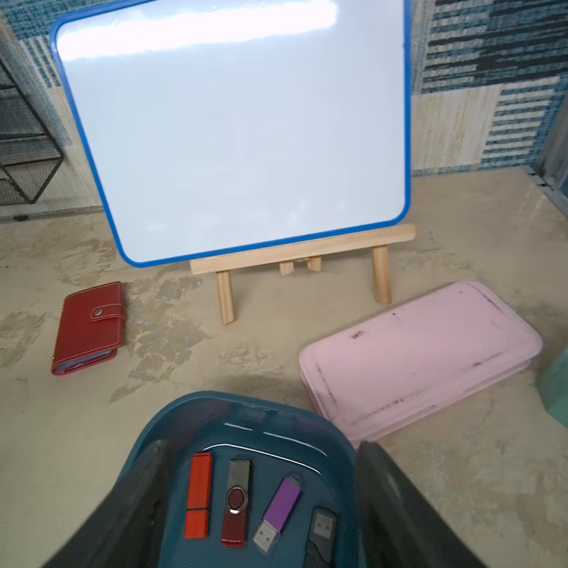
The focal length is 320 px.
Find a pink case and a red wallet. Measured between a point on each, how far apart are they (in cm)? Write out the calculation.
Pink case: pixel (420, 353), depth ≈ 28.6 cm
Red wallet: pixel (89, 326), depth ≈ 38.9 cm
Difference across the image ≈ 35.1 cm
Depth difference = 38.9 − 28.6 = 10.3 cm
Distance = √(difference across the image² + depth difference²) = √(35.1² + 10.3²) = 36.6 cm
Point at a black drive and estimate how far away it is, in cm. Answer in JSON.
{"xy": [322, 528], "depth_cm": 23.5}
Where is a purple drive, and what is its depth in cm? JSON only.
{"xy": [280, 510], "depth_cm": 24.3}
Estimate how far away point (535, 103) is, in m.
0.464
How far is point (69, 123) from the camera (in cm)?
52.9
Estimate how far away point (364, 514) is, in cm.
9.3
